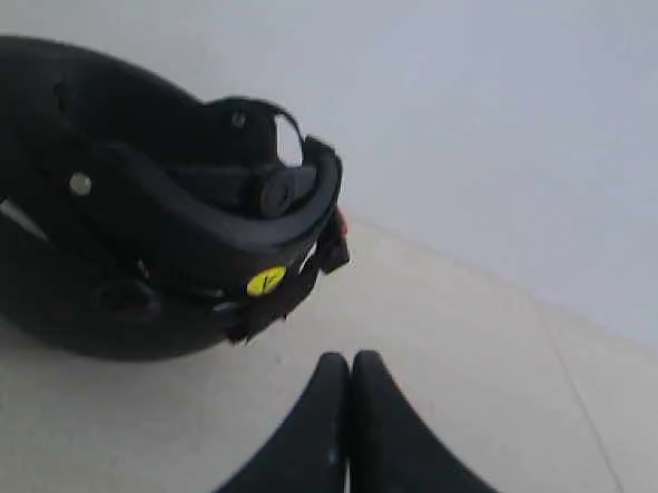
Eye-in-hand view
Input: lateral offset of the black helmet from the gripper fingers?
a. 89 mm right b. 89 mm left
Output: b. 89 mm left
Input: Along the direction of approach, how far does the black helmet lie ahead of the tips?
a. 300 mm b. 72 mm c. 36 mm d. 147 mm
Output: d. 147 mm
